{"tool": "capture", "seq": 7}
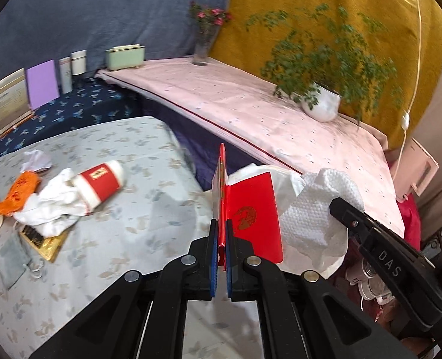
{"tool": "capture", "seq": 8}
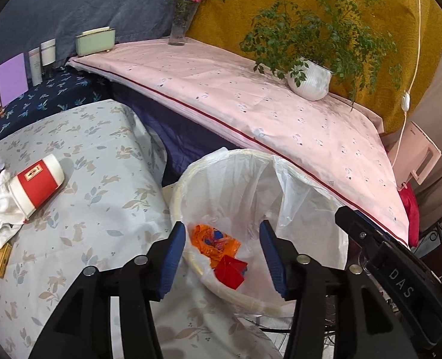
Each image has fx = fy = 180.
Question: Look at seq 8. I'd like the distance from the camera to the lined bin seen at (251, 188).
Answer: 0.347 m

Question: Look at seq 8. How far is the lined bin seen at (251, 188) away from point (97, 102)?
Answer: 0.413 m

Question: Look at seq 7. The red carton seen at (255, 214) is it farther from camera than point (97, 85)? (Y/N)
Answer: N

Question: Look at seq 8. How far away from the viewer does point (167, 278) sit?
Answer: 0.077 m

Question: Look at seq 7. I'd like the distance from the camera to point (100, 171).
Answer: 0.244 m

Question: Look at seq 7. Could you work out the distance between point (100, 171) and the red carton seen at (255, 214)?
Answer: 0.242 m

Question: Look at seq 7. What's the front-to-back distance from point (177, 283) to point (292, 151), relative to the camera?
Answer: 0.342 m

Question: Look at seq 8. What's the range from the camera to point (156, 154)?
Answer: 0.536 m

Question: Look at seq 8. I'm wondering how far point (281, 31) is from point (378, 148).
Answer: 0.512 m

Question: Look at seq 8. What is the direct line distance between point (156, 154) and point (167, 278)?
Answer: 0.505 m

